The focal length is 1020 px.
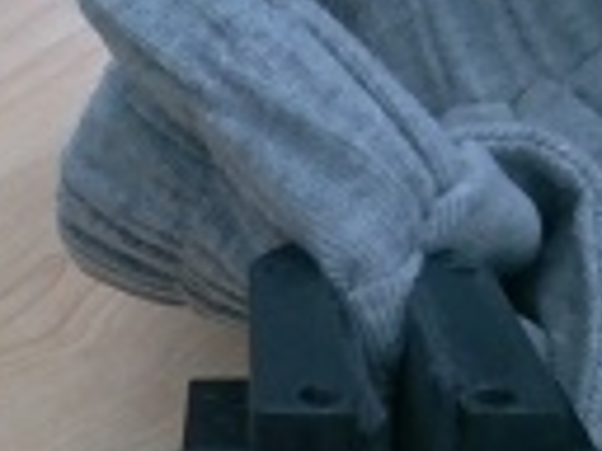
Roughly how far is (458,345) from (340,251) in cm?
2.1

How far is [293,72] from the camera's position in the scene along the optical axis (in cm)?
11.1

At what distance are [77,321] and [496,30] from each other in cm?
12.9

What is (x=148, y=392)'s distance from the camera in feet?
0.74

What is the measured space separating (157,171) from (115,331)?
95 millimetres

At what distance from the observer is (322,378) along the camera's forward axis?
0.08m

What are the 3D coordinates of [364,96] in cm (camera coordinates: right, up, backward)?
(0.7, 1.4, -11.3)

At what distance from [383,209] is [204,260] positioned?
0.132 feet

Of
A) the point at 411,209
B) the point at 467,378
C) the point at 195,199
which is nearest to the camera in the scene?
the point at 467,378

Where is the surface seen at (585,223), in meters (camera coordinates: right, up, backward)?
(0.033, 0.000, -0.120)

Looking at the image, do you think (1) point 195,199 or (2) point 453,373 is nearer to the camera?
(2) point 453,373

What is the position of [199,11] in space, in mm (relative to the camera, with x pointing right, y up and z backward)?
(-12, 24, -116)

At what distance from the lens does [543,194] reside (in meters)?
0.13

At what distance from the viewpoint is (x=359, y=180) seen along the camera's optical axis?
10.9 centimetres

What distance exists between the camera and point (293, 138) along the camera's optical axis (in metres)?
0.11

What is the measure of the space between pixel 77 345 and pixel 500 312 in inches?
6.10

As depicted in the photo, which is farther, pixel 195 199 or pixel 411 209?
pixel 195 199

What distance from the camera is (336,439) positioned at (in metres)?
0.08

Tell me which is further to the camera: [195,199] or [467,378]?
[195,199]

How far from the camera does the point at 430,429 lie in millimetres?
87

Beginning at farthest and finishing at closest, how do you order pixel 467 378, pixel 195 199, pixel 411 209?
pixel 195 199, pixel 411 209, pixel 467 378

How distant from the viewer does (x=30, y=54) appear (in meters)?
0.29
